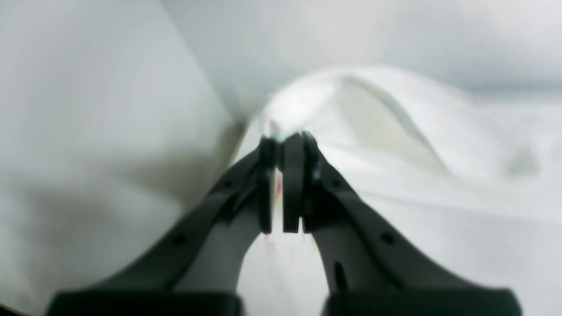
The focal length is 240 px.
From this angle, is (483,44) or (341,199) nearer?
(341,199)

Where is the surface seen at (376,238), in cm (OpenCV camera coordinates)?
(2.4, 2.1, 6.3)

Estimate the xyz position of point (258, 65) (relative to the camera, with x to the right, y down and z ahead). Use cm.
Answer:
(-6.4, -22.6, 56.5)

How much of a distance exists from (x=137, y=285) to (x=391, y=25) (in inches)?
19.92

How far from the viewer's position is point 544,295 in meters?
0.275

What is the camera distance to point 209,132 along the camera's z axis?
0.660 meters

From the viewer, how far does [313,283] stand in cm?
37.5

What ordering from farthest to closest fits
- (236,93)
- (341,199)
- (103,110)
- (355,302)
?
(236,93) > (103,110) > (341,199) > (355,302)

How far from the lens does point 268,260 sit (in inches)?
16.65

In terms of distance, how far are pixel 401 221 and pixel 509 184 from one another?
17.3 centimetres

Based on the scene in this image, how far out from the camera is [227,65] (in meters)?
0.587

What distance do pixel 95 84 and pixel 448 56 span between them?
25.68 inches

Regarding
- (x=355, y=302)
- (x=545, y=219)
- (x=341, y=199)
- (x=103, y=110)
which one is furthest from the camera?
(x=103, y=110)

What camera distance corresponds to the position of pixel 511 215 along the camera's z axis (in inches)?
13.34

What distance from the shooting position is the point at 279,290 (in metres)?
0.386

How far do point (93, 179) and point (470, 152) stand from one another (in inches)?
26.77

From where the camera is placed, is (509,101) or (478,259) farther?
(509,101)

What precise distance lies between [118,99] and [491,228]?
26.47 inches

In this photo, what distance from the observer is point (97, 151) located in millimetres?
440

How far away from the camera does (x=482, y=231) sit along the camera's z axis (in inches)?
13.39

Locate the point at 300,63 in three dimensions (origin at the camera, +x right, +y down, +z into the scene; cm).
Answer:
(3.3, -21.9, 53.8)

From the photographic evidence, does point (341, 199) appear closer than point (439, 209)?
Yes

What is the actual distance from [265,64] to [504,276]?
559mm
